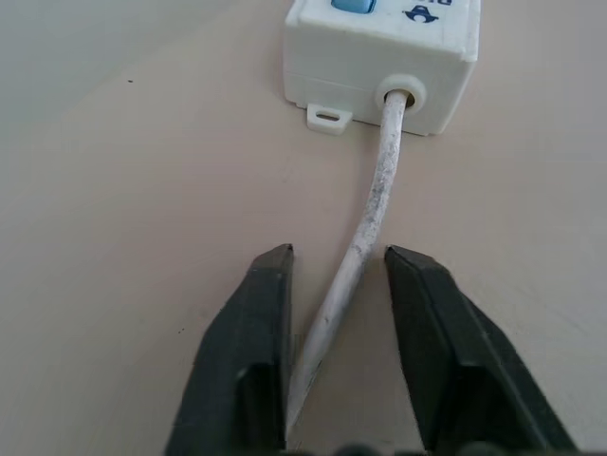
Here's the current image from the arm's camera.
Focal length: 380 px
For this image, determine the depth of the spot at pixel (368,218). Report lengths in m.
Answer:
0.106
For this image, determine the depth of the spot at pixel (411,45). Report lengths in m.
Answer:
0.111
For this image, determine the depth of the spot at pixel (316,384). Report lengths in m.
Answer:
0.090
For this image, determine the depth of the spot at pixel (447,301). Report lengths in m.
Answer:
0.071
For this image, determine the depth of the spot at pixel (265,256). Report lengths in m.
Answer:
0.101
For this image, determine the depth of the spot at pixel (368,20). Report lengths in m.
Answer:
0.113
